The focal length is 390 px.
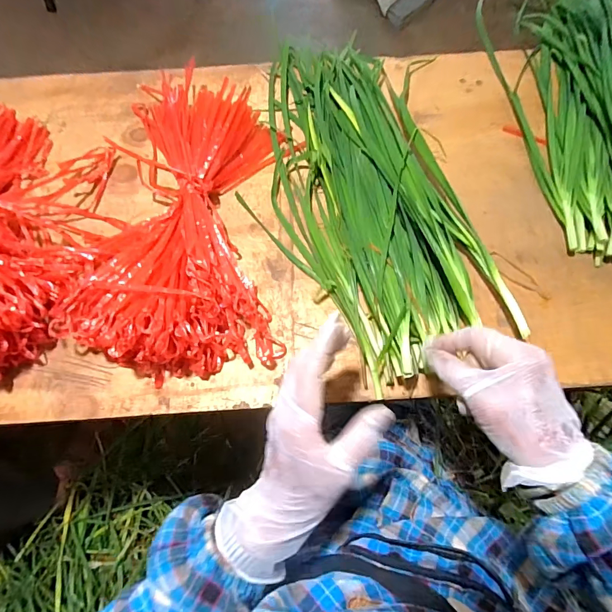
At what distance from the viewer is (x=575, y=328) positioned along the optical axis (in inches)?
15.81

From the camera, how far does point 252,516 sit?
0.28 m

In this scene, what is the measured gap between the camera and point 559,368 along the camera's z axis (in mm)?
391

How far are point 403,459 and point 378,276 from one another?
207 millimetres

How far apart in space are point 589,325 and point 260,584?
388 mm

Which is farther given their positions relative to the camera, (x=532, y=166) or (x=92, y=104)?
(x=92, y=104)

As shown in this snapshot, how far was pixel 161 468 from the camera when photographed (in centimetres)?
86.3

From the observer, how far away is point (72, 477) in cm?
81.3

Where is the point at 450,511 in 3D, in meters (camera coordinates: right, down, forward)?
(0.153, 0.218, 0.416)

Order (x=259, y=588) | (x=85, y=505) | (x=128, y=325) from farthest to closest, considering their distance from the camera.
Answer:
(x=85, y=505), (x=128, y=325), (x=259, y=588)

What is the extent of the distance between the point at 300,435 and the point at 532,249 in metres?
0.34

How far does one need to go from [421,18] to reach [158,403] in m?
1.61

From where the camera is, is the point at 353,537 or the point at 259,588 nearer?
the point at 259,588

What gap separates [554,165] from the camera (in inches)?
17.66

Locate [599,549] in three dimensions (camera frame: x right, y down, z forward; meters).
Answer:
(0.164, 0.136, 0.219)

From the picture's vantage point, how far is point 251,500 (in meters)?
0.29

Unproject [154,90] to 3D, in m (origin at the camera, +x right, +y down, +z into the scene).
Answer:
(-0.201, -0.286, 0.521)

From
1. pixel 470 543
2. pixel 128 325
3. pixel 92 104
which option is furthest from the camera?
pixel 92 104

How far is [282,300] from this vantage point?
0.41 metres

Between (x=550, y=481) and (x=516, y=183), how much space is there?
0.34 m

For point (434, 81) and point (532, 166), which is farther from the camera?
point (434, 81)

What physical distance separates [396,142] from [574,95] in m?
0.24

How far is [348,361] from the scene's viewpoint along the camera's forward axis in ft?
1.26
